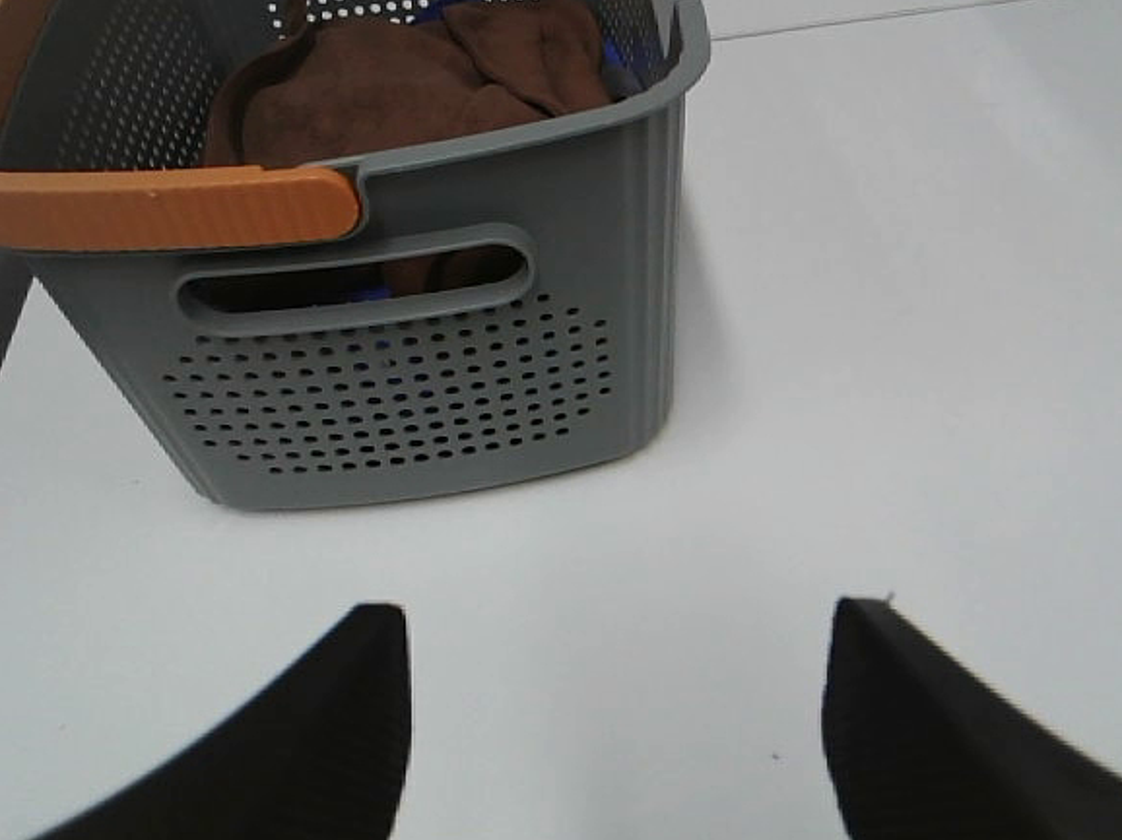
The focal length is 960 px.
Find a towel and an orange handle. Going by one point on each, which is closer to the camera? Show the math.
Towel: pixel (396, 82), depth ≈ 43.1 cm
Orange handle: pixel (171, 204), depth ≈ 28.8 cm
Comparison: 28.8 < 43.1
Closer: orange handle
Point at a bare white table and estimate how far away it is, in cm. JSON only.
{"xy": [967, 383], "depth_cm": 47.1}
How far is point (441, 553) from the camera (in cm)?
42.2
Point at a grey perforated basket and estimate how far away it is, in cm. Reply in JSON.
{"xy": [424, 394], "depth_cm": 37.7}
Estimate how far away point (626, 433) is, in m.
0.43
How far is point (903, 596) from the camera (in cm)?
39.7
